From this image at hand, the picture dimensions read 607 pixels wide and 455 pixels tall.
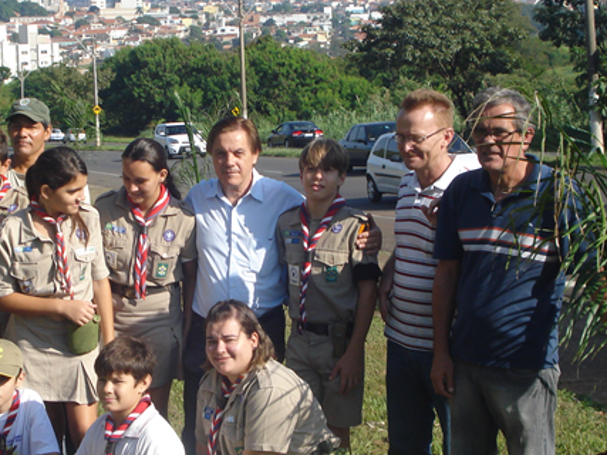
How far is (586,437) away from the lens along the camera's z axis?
592cm

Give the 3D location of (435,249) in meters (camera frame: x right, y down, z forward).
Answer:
(0.52, 0.09, 3.71)

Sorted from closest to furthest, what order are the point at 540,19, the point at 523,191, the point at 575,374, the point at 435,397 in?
the point at 523,191
the point at 435,397
the point at 575,374
the point at 540,19

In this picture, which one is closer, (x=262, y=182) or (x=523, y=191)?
(x=523, y=191)

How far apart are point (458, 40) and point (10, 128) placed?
42329 millimetres

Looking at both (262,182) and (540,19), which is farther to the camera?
(540,19)

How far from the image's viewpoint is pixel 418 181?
409 cm

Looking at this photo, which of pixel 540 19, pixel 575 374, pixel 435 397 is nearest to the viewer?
pixel 435 397

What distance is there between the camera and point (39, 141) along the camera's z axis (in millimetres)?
4837

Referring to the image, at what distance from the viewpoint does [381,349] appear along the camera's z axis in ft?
26.8

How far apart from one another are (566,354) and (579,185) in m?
5.24

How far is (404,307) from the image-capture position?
401cm

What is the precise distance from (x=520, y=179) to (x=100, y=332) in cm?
204

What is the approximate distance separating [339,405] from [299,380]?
1.38 feet

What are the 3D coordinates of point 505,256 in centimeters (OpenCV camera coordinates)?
(74, 11, 350)

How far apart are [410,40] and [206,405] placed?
1687 inches

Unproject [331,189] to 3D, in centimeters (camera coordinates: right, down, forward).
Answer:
(12, -17, 416)

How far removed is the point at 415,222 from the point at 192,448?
1699 millimetres

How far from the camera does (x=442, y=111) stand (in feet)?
12.8

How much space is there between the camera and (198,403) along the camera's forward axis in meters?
4.00

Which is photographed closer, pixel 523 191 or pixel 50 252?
pixel 523 191

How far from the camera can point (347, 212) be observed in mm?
4223

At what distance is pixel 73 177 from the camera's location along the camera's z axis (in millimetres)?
4005
